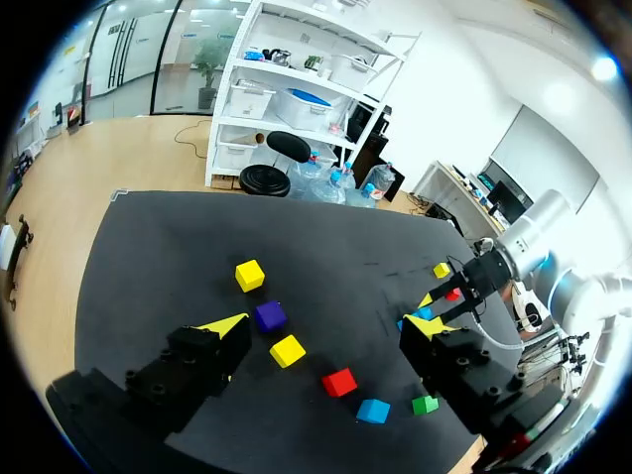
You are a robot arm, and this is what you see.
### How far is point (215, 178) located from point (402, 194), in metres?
2.44

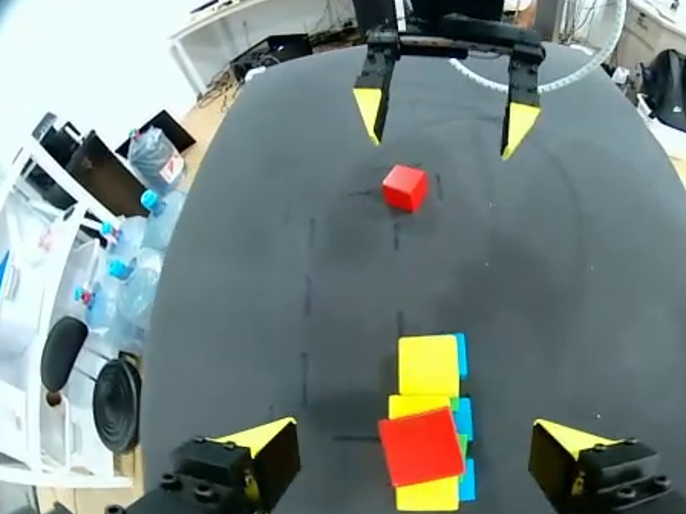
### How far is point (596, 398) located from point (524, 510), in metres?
0.11

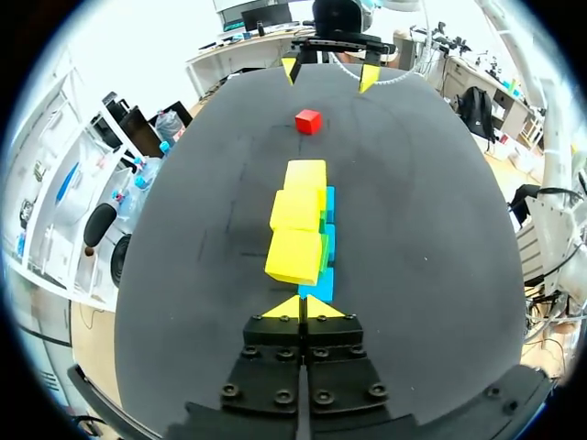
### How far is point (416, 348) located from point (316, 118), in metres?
0.35

